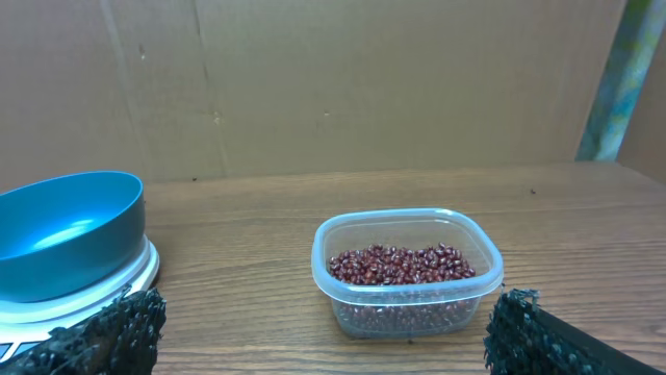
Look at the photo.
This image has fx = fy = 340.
Prompt: To reach the white scale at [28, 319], how far do I go left or right, up or down, forward or back? Answer in meters. Roughly is fine. Reply in plain English.
Response: Estimate: 0.27 metres to the left, 0.16 metres down and 0.14 metres forward.

Prompt: Is the blue bowl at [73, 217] positioned less than 0.29 metres from the arm's fingertips? (Y/N)
Response: N

